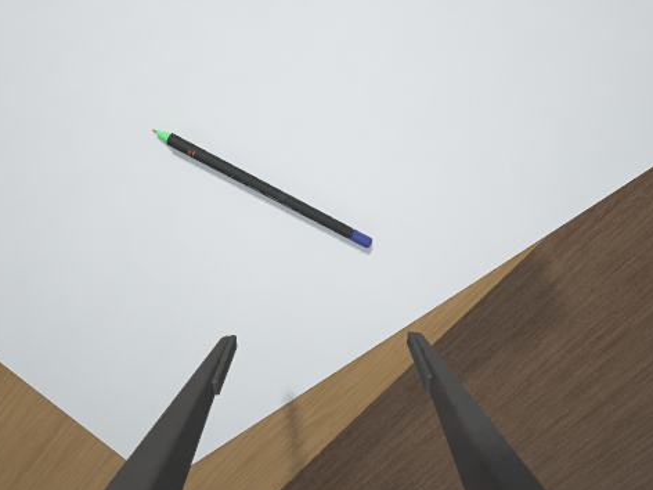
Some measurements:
The estimated depth of the pen at (263, 187) from the camera is 20.1 cm.
Measured from the camera, pixel (584, 467) sits behind pixel (69, 187) by 103.7 cm.
From the viewpoint of this photo, pixel (288, 38) is 18.2 cm away.
The camera sees pixel (482, 392) at a depth of 112.7 cm.
distance from the pen at (263, 187) to pixel (244, 281) is roughly 6.6 cm
Between pixel (288, 38) and pixel (69, 187), the distance is 15.4 cm.
Pixel (244, 281) sits 22.7 cm from the camera.
